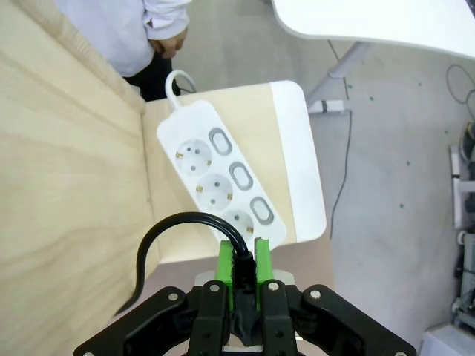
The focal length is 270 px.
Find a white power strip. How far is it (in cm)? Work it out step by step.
Position in the image: (208, 161)
Opposite edges: (192, 196), (247, 163)
Size in the image = √((247 - 192)² + (196 - 163)²) = 64 px
Real size ≈ 6.8 cm
Depth = focal length × real size / size in the image = 270 × 6.8 / 64 = 28.7 cm
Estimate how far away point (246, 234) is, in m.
0.280
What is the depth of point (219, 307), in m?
0.091
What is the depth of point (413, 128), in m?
1.358
